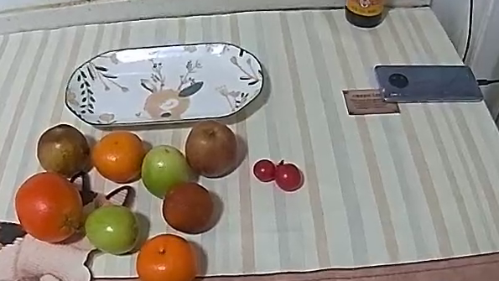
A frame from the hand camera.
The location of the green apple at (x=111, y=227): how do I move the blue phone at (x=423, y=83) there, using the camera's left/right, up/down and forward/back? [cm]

41.5 left / 17.6 down / 15.4 back

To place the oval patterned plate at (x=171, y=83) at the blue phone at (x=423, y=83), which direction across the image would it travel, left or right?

right

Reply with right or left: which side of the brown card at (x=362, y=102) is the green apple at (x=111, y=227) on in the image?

left

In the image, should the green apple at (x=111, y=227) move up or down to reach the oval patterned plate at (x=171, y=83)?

up

